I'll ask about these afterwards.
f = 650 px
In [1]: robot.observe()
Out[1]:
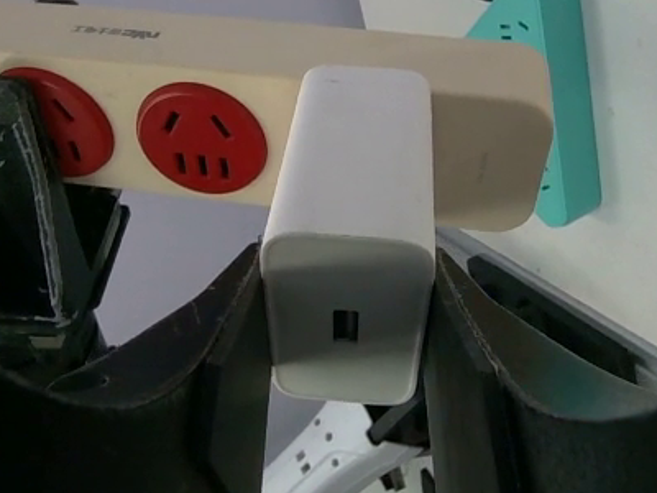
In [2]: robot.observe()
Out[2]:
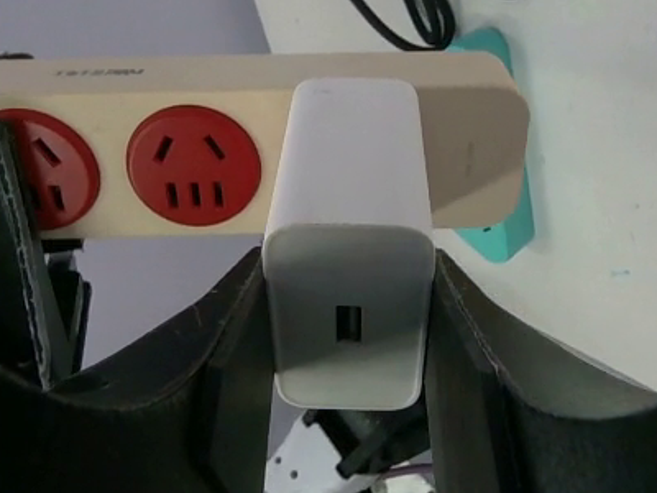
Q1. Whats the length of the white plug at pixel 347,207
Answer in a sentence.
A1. In real life, the white plug at pixel 347,207 is about 76 millimetres long.

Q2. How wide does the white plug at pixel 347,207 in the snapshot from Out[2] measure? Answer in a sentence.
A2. The white plug at pixel 347,207 in the snapshot from Out[2] is roughly 30 millimetres across.

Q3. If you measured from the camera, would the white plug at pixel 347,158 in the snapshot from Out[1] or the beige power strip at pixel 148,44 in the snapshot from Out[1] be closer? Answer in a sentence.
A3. Checking the white plug at pixel 347,158 in the snapshot from Out[1] against the beige power strip at pixel 148,44 in the snapshot from Out[1], the one with less depth is the white plug.

